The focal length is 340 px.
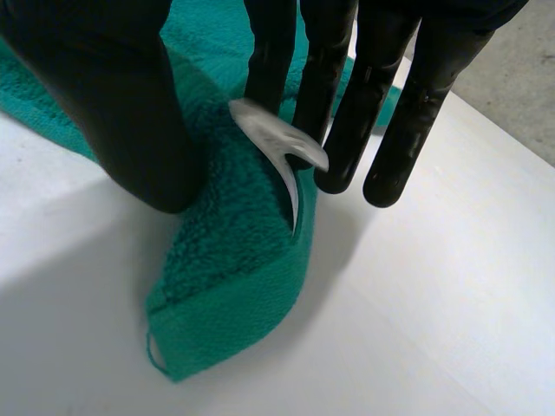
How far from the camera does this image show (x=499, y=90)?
0.535m

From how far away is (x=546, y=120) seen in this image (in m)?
0.518

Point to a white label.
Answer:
(277, 139)

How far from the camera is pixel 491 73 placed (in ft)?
1.742

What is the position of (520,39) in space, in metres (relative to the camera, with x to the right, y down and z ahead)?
(0.362, -0.244, 0.497)

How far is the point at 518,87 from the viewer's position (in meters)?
0.521

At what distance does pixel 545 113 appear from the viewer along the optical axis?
1.695ft

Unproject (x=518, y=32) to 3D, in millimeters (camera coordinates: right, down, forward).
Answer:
(357, -253, 496)

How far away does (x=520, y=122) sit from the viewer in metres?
0.537

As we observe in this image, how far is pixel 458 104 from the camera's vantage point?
1.732ft

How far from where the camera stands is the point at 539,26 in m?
0.482
